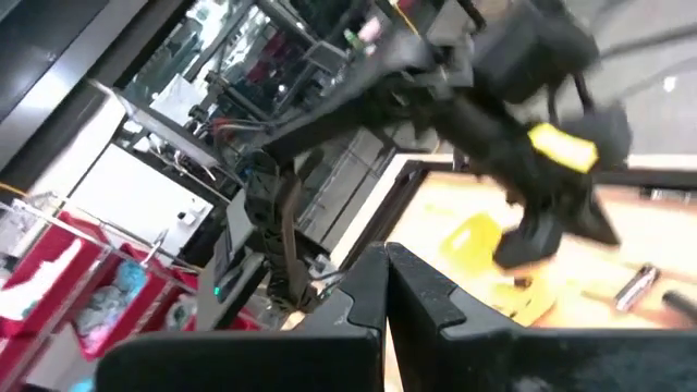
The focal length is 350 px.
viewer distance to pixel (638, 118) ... 60.0 inches
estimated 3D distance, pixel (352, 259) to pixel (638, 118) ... 59.7 inches
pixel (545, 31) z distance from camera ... 9.4 inches
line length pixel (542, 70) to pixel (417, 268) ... 9.1 inches
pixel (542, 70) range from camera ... 9.9 inches
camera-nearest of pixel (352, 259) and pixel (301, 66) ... pixel (352, 259)
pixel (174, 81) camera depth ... 109.4 inches
